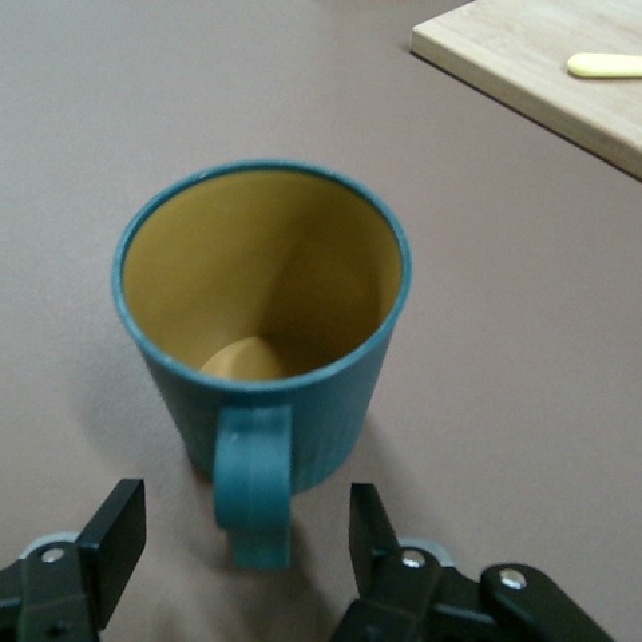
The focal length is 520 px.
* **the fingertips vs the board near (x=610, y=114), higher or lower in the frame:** Lower
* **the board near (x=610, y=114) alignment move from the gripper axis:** Right by 21 cm, up by 18 cm
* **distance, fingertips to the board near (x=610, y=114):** 33 cm
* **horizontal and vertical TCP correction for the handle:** Right by 0 cm, up by 3 cm
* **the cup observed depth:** 22 cm
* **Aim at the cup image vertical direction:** Up
